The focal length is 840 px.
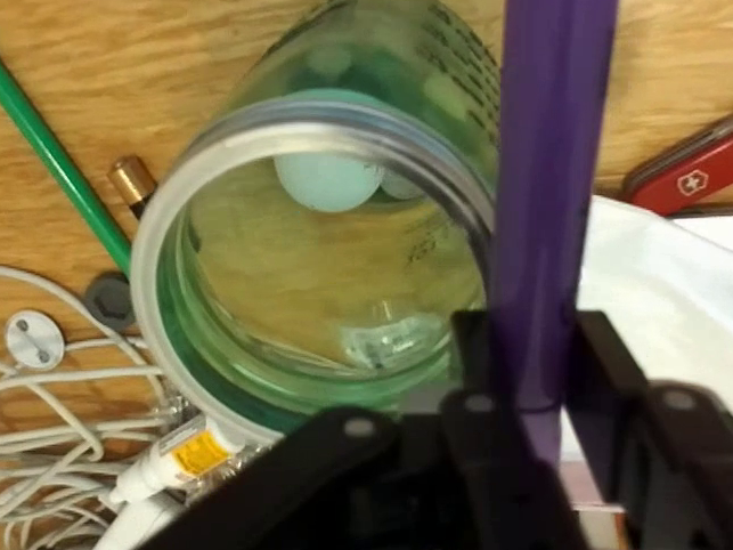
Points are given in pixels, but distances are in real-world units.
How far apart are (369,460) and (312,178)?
0.20m

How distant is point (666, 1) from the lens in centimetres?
30.4

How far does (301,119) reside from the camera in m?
0.17

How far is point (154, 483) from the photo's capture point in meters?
0.39

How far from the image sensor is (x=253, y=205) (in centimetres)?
32.8

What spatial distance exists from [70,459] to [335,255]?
0.17 meters

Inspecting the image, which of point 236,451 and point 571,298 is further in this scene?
point 236,451

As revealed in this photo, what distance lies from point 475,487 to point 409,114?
101 mm

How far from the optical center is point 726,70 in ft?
1.02

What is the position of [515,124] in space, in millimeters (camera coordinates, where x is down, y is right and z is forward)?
(-24, 24, 135)

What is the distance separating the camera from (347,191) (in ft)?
1.02

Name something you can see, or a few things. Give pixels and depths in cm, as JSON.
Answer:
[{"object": "green pencil", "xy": [31, 121], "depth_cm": 34.7}, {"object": "purple marker", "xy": [565, 70], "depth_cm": 12.7}]

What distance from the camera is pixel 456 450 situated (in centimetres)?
11.3

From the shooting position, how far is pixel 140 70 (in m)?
0.34

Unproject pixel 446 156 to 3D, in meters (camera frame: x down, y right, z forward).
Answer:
(-0.025, 0.017, 0.175)

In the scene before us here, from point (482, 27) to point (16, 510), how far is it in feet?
1.05

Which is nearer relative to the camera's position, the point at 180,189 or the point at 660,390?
the point at 660,390

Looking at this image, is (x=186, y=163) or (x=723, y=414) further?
(x=186, y=163)
